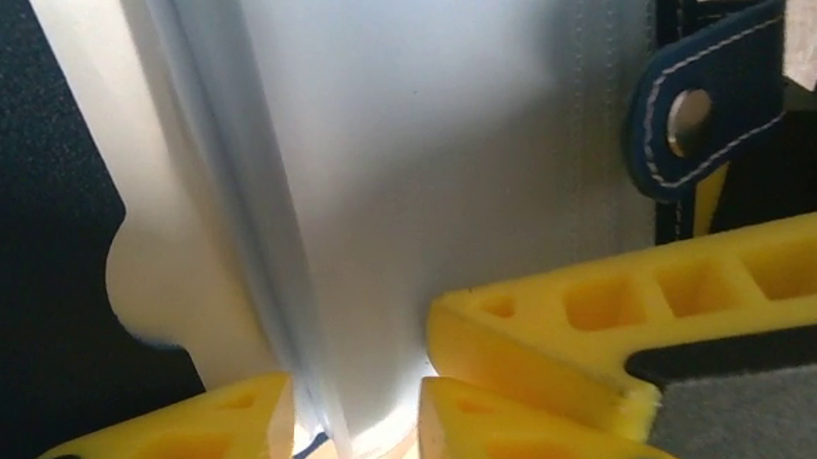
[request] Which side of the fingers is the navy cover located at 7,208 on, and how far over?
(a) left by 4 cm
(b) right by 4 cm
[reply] (a)
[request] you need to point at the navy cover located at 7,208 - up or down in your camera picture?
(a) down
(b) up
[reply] (b)
